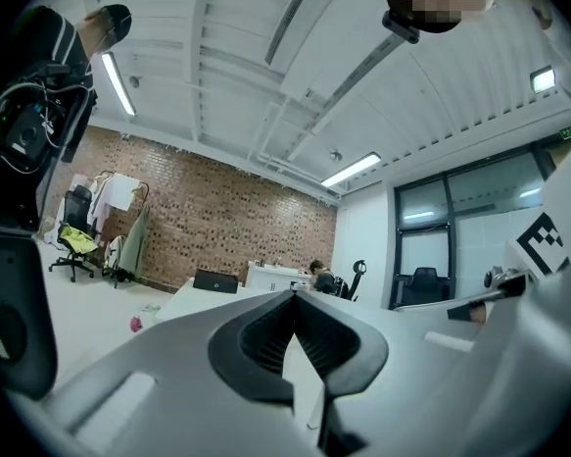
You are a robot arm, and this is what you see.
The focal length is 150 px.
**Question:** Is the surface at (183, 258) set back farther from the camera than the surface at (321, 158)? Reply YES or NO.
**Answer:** NO

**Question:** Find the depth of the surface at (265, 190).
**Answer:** Depth: 2.79 meters.

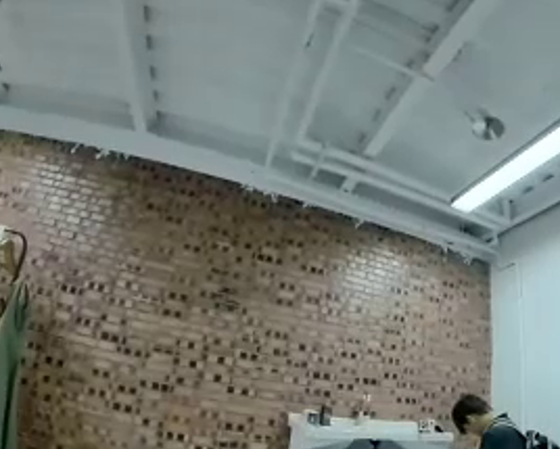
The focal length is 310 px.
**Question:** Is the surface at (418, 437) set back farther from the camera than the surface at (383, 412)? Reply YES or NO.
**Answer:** NO

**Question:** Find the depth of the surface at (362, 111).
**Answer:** Depth: 2.20 meters.

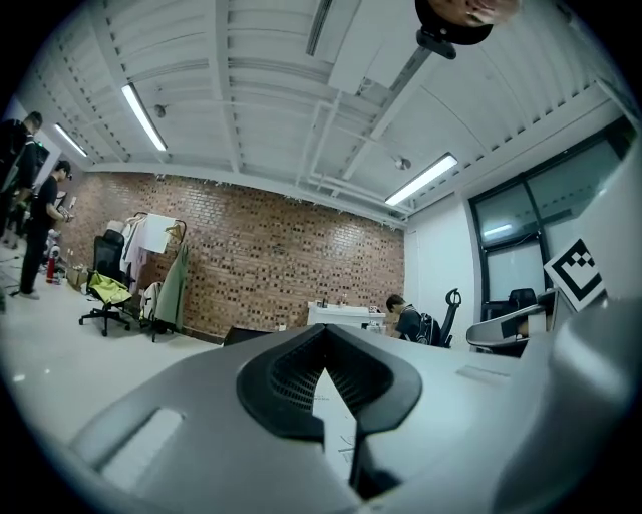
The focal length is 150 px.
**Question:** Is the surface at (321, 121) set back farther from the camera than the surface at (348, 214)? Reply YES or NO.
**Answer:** NO

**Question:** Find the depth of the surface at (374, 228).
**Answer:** Depth: 2.76 meters.

